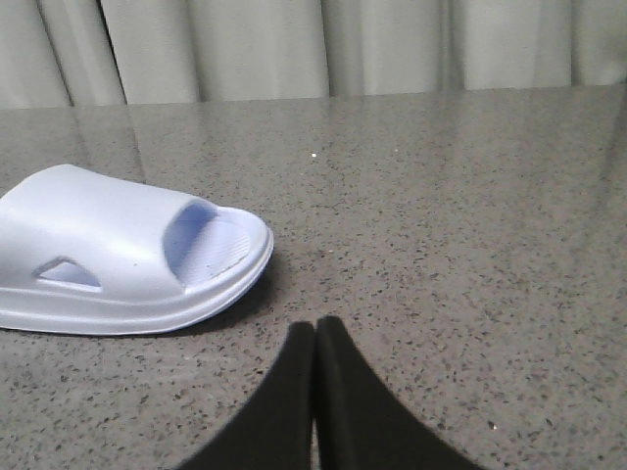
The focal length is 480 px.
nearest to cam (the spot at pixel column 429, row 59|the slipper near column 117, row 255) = The slipper near column 117, row 255.
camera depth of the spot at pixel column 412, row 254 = 274 mm.
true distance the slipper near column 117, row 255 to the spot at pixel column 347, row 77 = 455 mm.
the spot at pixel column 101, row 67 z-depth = 602 mm.
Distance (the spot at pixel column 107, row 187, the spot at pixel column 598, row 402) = 245 mm.
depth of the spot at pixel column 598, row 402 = 179 mm.
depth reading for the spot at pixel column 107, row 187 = 257 mm.
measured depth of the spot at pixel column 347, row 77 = 605 mm.
